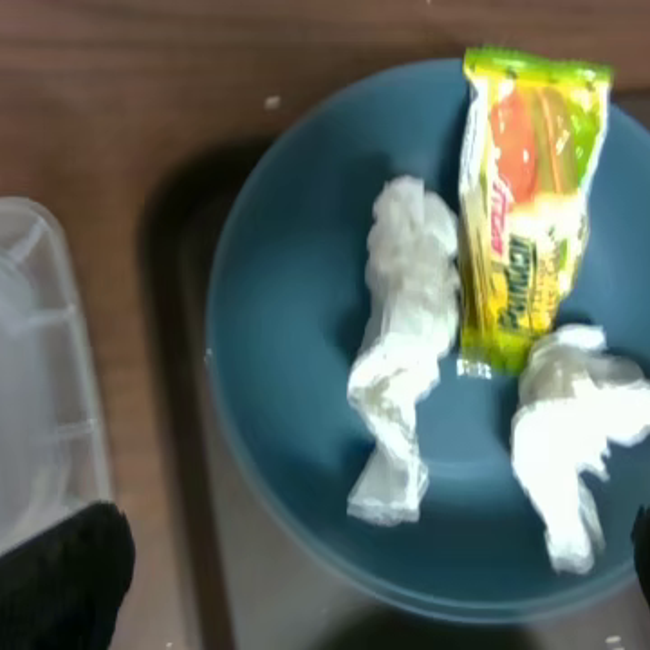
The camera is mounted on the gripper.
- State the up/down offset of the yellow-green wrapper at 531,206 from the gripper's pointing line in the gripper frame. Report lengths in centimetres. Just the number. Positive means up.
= +1.1
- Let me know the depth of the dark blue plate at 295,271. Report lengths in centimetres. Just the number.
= 24.2
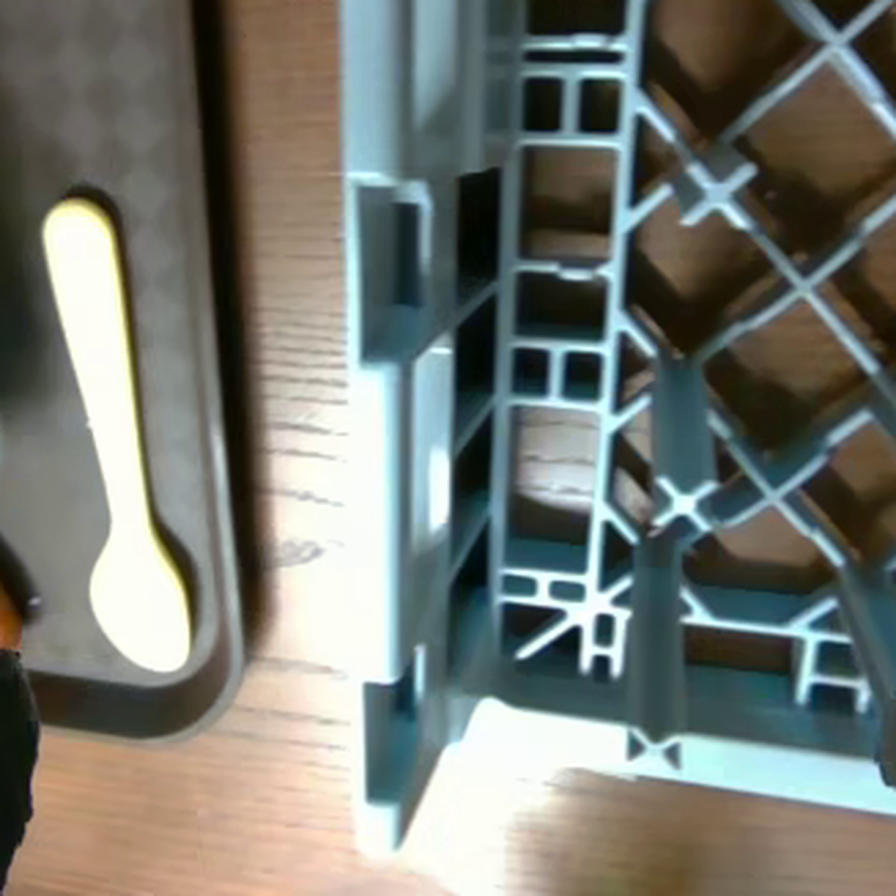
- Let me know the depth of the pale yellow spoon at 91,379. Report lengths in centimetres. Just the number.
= 26.8
